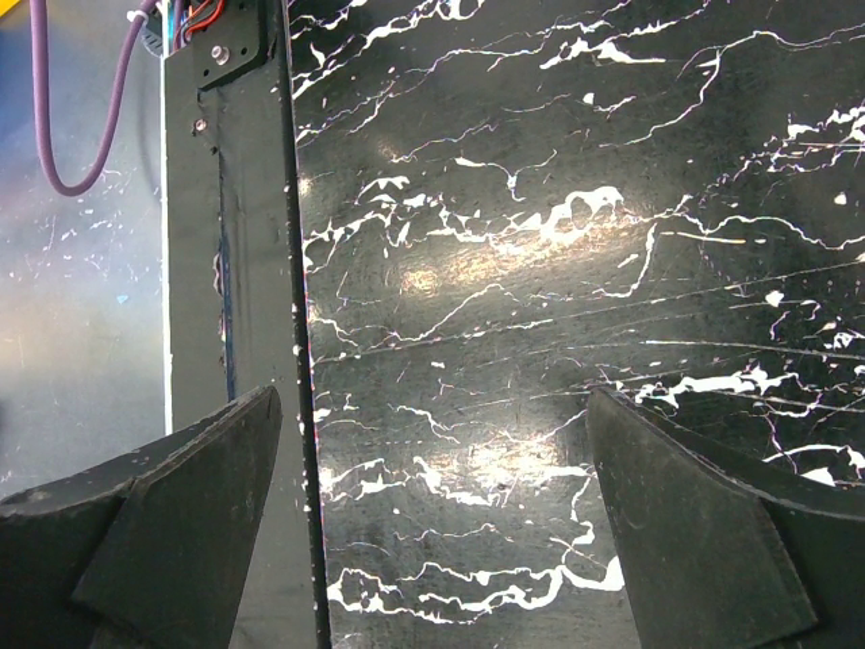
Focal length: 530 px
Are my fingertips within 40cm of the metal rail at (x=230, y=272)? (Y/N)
Y.
